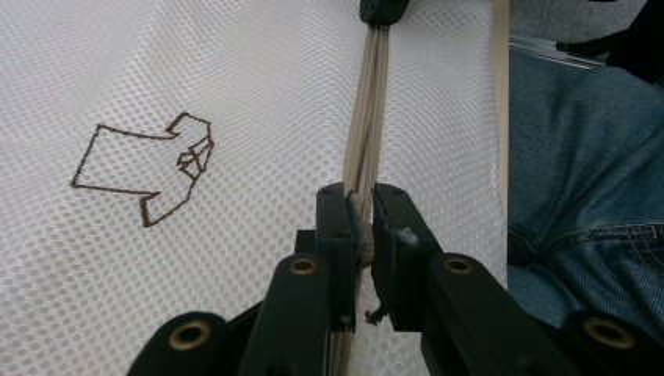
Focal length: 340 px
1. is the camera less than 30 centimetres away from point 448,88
yes
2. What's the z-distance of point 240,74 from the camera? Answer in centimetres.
It's about 19.6 centimetres away.
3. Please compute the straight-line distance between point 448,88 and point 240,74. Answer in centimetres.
About 12.0 centimetres, straight-line.
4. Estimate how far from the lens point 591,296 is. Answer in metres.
The camera is 0.214 metres from point 591,296.
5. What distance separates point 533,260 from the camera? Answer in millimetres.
It's 276 millimetres away.
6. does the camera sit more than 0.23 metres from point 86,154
no
